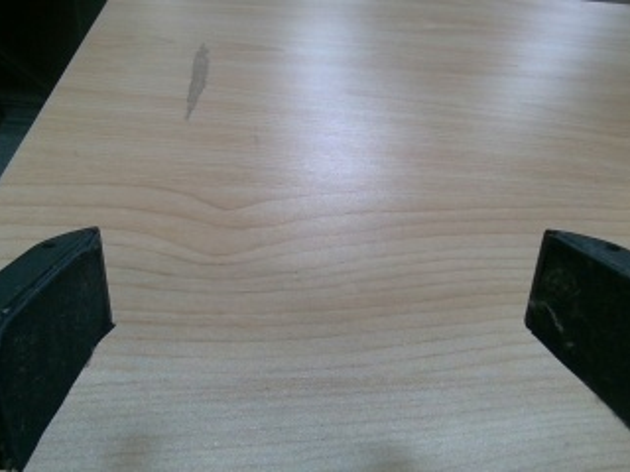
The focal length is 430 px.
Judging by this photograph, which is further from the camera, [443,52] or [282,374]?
[443,52]

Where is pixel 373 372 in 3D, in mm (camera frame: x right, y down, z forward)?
(19, 46, 146)

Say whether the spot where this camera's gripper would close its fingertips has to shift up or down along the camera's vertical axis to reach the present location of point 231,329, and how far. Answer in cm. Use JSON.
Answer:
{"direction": "down", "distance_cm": 3.1}

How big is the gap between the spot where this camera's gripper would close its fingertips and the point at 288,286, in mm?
56

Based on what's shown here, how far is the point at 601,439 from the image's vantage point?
14.3cm

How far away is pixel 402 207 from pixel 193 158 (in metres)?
0.10

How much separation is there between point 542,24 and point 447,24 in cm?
9.8

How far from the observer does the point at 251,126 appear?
23.3 centimetres

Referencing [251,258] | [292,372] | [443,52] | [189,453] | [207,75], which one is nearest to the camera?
[189,453]

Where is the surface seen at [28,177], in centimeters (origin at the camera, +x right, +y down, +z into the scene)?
(-12.9, -2.6, 18.1)

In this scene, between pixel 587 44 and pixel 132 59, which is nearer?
pixel 132 59

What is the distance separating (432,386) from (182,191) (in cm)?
12.9

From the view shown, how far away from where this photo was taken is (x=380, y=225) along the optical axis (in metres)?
0.19

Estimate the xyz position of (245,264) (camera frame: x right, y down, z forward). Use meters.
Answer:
(-0.028, 0.011, 0.168)

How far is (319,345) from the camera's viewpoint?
150 millimetres

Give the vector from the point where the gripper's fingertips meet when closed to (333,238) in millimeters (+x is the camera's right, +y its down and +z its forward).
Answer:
(9, -1, 72)

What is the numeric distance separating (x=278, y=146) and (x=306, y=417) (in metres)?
0.14

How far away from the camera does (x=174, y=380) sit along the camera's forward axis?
133mm

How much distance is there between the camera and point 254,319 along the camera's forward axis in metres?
0.15

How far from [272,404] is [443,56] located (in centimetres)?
29.7

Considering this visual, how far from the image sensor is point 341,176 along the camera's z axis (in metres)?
0.21

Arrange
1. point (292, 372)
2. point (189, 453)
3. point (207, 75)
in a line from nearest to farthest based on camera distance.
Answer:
1. point (189, 453)
2. point (292, 372)
3. point (207, 75)

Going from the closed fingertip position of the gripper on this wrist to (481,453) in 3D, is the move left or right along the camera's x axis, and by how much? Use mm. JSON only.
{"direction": "right", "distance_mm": 51}

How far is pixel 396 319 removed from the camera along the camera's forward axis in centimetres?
16.1

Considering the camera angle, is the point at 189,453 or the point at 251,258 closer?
the point at 189,453

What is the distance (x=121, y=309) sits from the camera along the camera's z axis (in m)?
0.15

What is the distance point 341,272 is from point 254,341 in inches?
1.82
